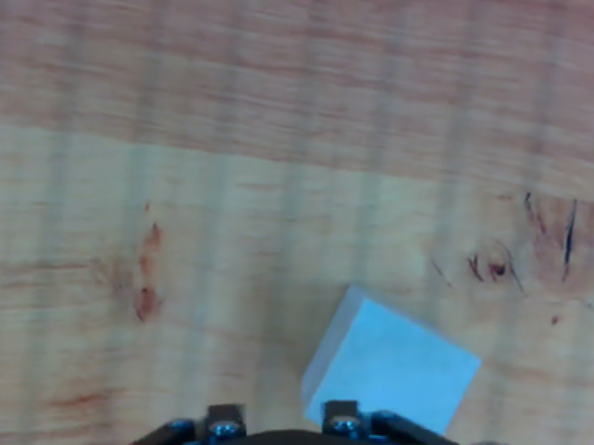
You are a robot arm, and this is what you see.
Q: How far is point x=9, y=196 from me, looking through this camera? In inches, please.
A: about 14 in
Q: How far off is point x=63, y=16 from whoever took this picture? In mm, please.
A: about 349 mm
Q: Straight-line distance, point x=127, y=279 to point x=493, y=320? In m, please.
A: about 0.19 m
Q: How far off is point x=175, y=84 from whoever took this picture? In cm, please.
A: about 35 cm
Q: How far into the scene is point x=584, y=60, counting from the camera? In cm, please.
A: about 35 cm
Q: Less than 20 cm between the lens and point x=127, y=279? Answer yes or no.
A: no
